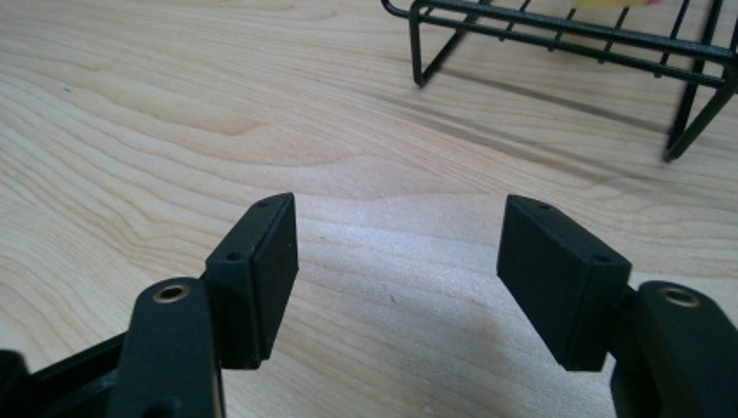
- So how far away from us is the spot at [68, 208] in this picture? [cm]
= 17.2
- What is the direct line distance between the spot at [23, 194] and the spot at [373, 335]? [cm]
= 18.5
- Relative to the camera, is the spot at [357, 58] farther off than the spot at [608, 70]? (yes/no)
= yes
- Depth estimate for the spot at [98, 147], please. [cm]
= 19.3
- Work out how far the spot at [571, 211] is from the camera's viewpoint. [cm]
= 13.6
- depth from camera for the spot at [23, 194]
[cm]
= 18.2
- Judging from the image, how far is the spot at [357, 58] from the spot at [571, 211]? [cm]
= 13.3
